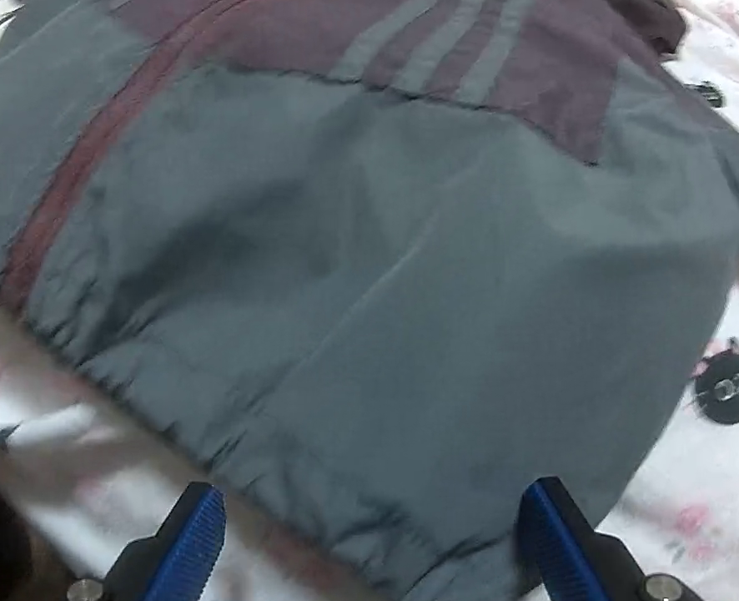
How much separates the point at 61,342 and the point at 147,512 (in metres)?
0.066

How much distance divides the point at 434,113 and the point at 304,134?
42 millimetres

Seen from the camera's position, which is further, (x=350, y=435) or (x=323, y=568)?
(x=323, y=568)

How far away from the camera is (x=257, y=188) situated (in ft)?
0.477

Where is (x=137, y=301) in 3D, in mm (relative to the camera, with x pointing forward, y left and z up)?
(145, 70, 1)

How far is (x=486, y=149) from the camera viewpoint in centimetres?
15.1

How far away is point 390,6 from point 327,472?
0.599 ft

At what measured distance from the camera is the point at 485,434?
0.396 ft

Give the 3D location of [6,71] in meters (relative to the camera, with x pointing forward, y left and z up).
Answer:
(0.177, 0.167, 0.112)

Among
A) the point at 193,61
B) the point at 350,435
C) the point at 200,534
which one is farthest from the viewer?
the point at 193,61

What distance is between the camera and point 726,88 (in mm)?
310

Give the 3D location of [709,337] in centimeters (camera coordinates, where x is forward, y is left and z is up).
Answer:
(13.2, -10.4, -0.9)

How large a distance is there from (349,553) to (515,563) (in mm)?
41

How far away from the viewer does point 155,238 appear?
144 mm

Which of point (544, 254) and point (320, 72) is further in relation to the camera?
point (320, 72)

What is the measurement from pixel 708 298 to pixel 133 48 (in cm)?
22.3

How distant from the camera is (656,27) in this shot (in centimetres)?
29.3

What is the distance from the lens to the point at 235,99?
159mm

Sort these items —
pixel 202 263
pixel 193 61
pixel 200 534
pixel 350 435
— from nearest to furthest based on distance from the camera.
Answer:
pixel 200 534
pixel 350 435
pixel 202 263
pixel 193 61

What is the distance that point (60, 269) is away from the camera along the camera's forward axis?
14.8 cm

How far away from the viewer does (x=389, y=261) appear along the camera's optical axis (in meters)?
0.139

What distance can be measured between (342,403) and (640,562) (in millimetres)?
102

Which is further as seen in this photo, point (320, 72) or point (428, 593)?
point (320, 72)
